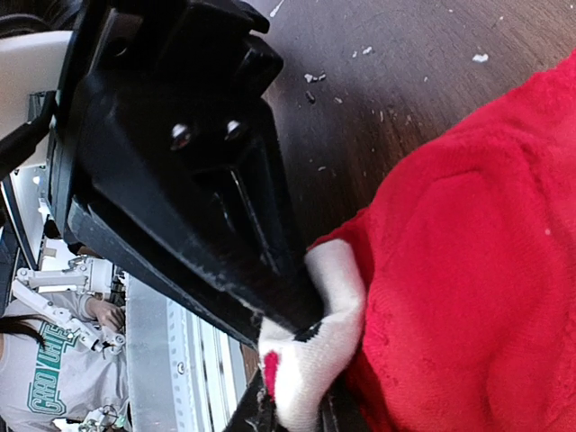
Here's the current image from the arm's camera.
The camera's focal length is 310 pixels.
I need to move sideways to line up with the red fabric @ [463, 240], and the move is 3.2 cm right.
In the wrist camera frame, the gripper points at the red fabric @ [463, 240] by going up.
